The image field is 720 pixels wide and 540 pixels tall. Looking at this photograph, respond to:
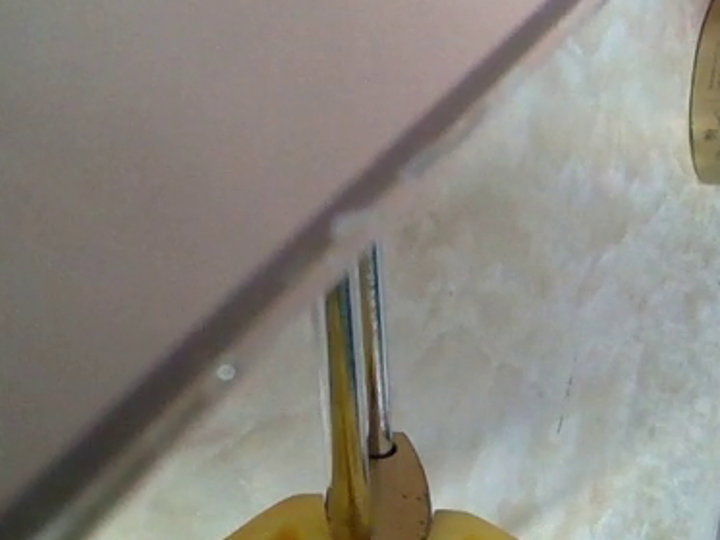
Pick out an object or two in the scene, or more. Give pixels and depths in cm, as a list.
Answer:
- padlock (400, 500): 8.8 cm

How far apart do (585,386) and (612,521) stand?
3.59 inches

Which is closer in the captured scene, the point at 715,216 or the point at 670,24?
the point at 670,24

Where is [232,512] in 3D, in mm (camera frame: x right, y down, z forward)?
(-25, 48, 149)

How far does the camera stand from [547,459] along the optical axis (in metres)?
0.270

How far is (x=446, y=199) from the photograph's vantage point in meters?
0.194

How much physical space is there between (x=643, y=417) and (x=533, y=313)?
149 millimetres

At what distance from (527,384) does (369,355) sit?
16.5 cm

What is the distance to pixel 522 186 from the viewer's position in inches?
8.86

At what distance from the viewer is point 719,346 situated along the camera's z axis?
0.457 metres

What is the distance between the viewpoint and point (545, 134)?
232 mm

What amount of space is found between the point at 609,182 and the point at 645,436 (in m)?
0.150

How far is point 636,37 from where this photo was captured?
10.94 inches

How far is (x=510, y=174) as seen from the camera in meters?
0.218

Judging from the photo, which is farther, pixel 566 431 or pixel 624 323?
pixel 624 323

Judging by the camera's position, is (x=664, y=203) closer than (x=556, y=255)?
No

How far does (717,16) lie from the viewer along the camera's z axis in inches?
13.30

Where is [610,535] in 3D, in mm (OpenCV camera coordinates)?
(114, 121, 342)
